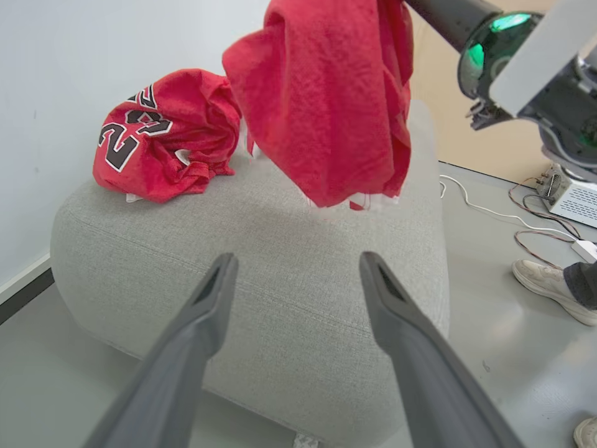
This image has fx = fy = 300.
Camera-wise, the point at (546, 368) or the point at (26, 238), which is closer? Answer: The point at (26, 238)
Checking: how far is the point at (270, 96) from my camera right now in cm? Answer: 19.5 centimeters
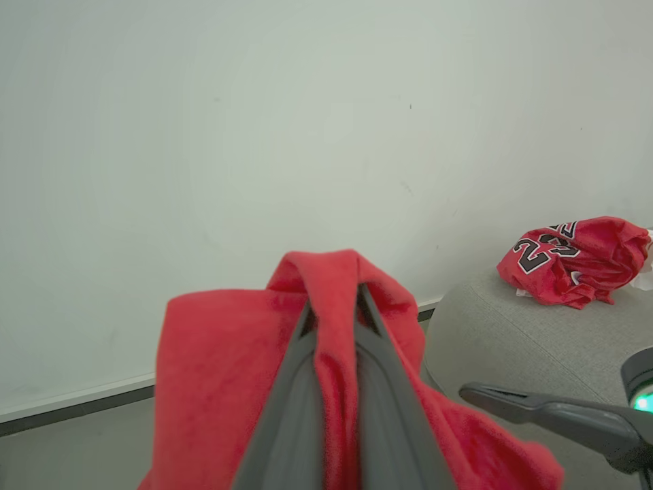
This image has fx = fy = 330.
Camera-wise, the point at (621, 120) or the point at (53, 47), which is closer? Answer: The point at (53, 47)
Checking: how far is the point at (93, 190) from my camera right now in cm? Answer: 51.5 centimeters
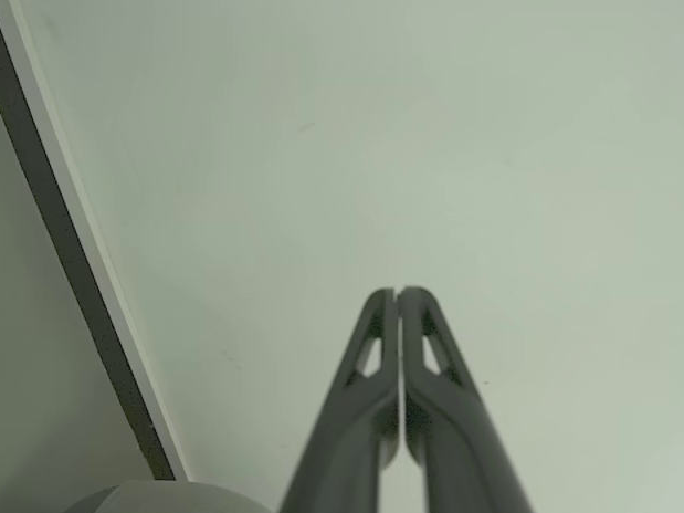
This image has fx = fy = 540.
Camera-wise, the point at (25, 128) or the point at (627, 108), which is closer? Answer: The point at (627, 108)
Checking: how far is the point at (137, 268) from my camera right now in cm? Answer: 77.9 centimeters
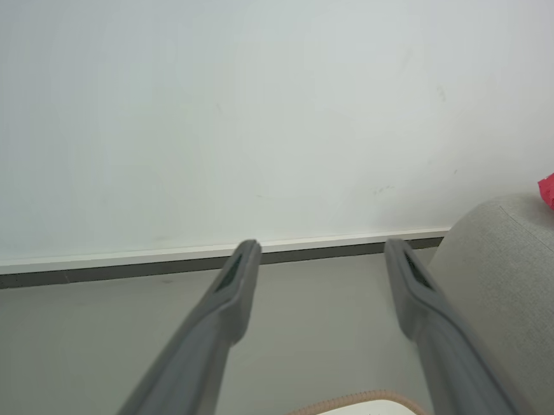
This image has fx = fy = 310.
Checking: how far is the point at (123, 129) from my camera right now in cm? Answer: 53.2 centimeters
